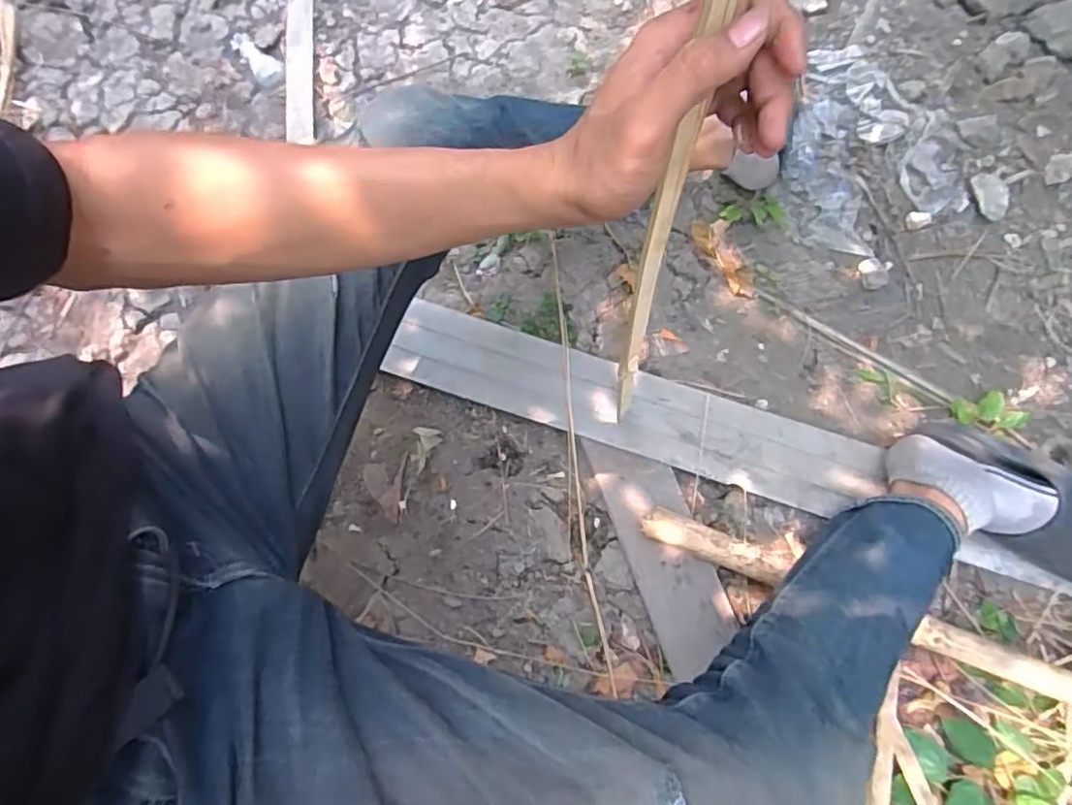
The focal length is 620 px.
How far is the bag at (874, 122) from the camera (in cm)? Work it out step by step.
Opposite edges: (859, 47), (859, 256)
Real span ≈ 30.8 cm
Span in pixels = 256 − 47 = 209 px
Depth = focal length × real span ÷ span in pixels = 620 × 30.8 ÷ 209 = 91.4 cm
